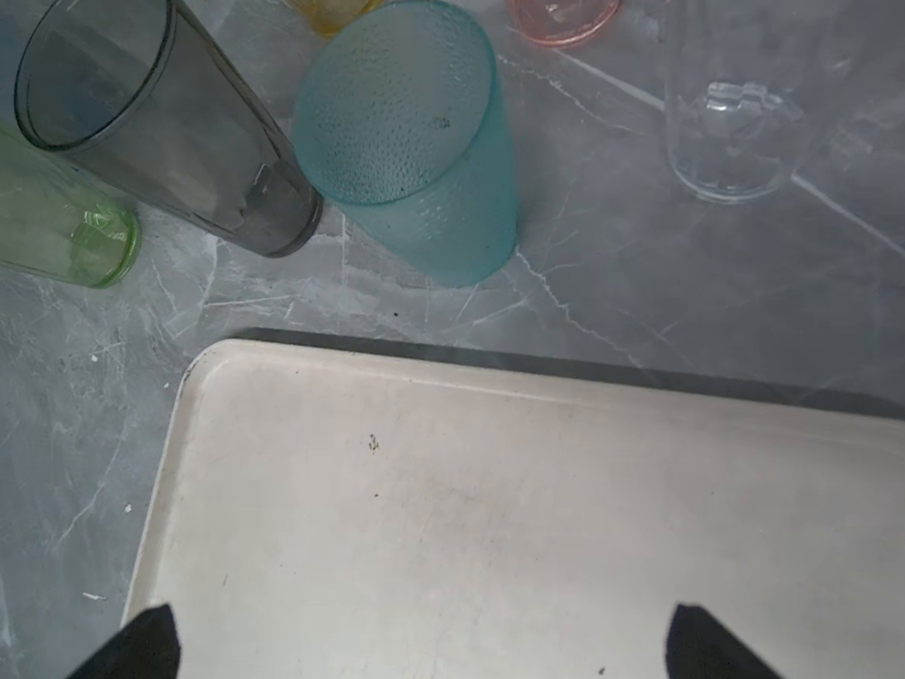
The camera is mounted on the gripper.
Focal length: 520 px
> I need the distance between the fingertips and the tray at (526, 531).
approx. 0.162 m
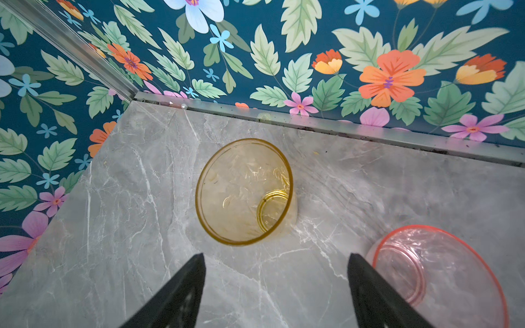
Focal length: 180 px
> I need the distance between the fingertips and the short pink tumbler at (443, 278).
approx. 0.233 m
